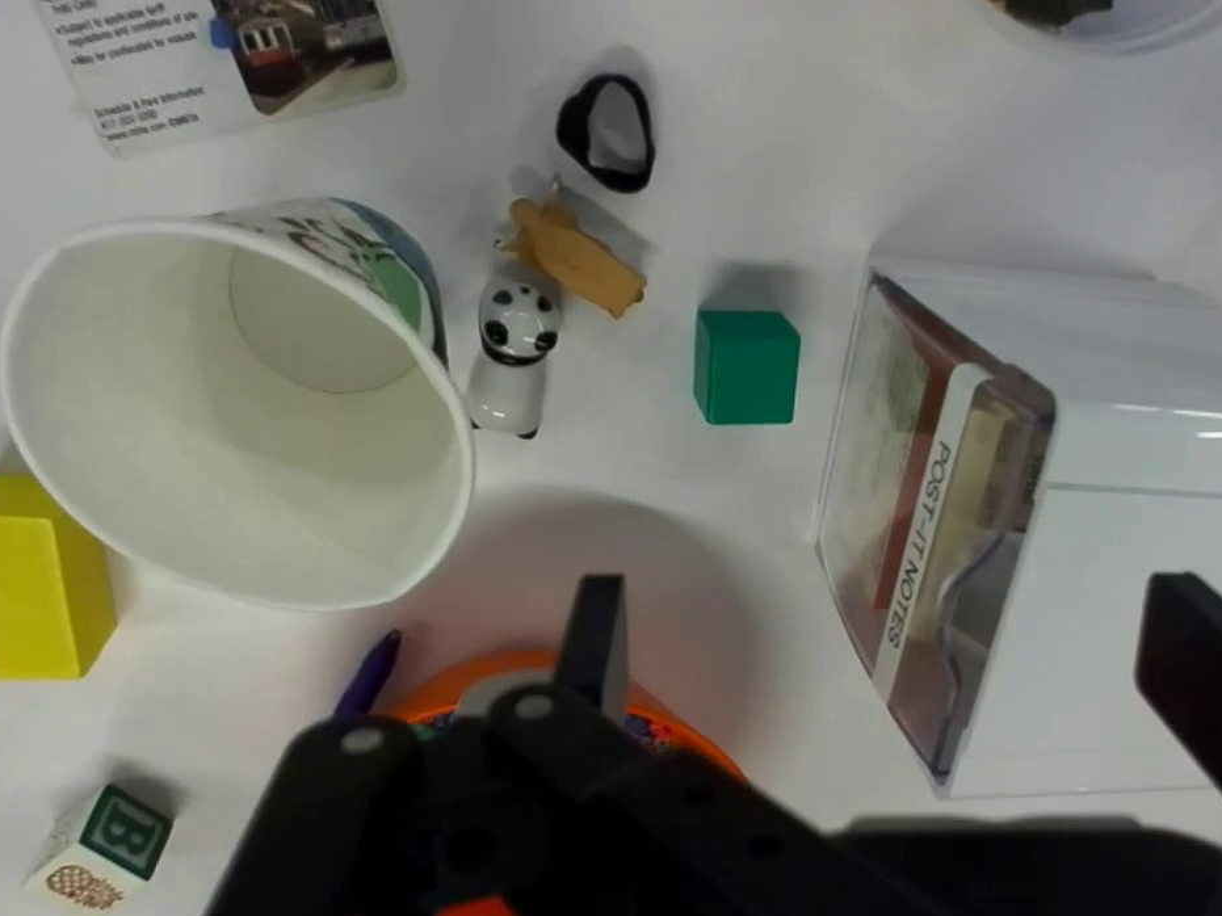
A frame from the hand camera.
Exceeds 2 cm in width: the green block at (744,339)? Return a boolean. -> True
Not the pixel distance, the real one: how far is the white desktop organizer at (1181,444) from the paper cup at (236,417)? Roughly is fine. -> 24 cm.
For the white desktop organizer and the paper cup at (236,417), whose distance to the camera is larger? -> The paper cup.
